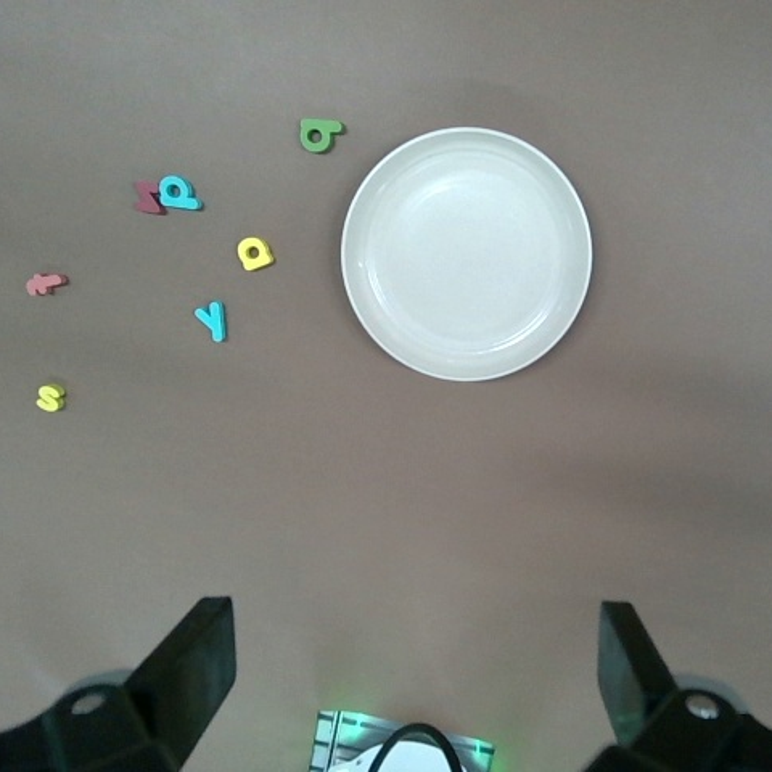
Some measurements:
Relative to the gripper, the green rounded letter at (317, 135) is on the left.
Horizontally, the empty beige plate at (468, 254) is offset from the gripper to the right.
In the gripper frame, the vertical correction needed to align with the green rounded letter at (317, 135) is 22.1 centimetres up.
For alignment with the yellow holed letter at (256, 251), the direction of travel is left.
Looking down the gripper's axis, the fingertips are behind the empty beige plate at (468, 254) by 36.4 centimetres.
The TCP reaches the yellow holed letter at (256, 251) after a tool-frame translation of 16.1 centimetres left, 13.3 centimetres up and 38.0 centimetres forward.
